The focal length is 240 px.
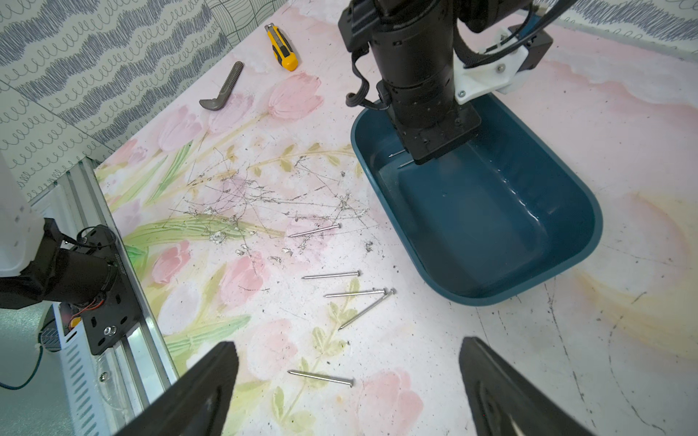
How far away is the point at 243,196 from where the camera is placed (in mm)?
387

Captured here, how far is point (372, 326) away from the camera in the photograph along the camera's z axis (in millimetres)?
273

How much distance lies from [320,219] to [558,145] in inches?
12.49

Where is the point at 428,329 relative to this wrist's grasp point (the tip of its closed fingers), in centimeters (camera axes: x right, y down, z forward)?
(8.8, 6.5, 16.5)

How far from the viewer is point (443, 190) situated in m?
0.317

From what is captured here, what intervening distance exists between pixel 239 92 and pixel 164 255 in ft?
1.036

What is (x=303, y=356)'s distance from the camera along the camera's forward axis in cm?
27.7

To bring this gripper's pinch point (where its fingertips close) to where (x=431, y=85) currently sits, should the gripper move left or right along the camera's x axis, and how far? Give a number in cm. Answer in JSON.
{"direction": "right", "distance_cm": 7.0}

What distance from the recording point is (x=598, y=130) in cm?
30.3

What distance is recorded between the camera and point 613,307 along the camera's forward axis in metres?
0.233

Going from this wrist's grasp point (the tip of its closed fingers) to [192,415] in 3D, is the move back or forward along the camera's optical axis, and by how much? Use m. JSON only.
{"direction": "back", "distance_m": 0.024}

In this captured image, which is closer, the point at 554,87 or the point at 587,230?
the point at 587,230

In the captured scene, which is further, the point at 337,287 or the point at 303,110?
the point at 303,110

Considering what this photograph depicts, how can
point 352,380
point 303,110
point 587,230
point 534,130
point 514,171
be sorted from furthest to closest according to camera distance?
point 303,110, point 534,130, point 514,171, point 352,380, point 587,230

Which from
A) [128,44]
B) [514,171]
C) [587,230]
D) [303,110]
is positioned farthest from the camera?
[128,44]

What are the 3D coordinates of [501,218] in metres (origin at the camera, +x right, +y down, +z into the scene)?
(0.183, 0.006, 0.287)

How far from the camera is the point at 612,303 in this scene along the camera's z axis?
0.770 feet

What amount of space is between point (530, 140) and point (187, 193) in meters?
0.490

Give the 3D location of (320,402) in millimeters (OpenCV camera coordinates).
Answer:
(-26, 185, 255)

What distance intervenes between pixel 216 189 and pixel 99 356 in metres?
0.258

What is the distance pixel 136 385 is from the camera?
306 mm

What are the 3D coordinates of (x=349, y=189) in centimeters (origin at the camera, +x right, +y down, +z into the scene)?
(0.6, -3.1, 34.9)

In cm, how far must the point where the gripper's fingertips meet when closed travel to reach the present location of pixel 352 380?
19.8

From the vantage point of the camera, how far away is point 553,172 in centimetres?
23.9

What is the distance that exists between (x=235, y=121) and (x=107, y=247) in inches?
11.15

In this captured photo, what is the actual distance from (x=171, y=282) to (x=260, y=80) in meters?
0.379
